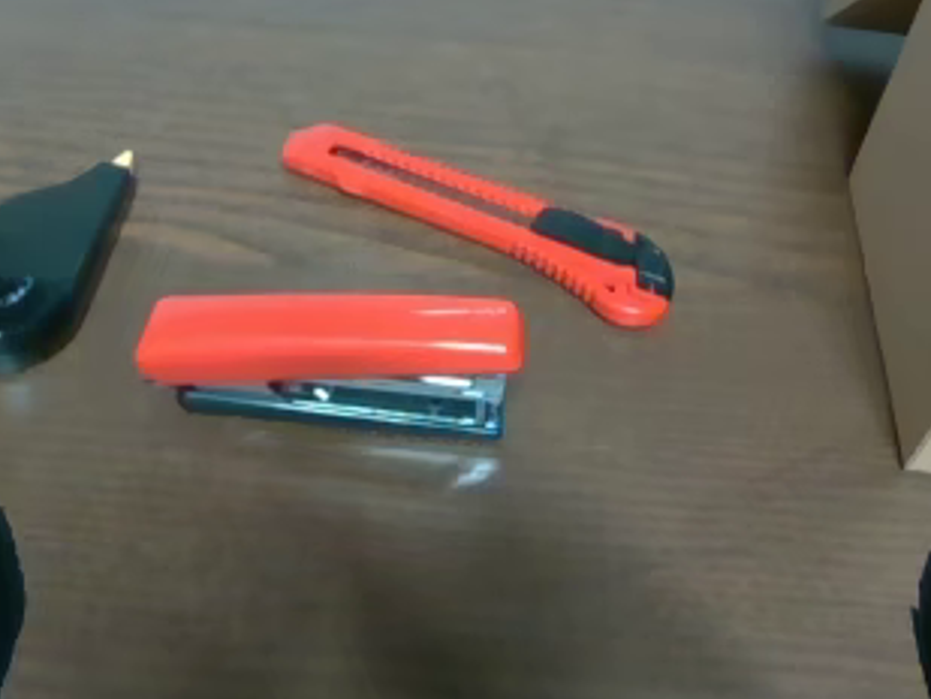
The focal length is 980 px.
> Suppose the image is mirrored so that its left and right trade places. Is the red stapler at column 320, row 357 then on the left or right side?
right
> A point further along the ray from the red stapler past the red box cutter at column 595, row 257 lies on which side of the red box cutter, left or right?
right
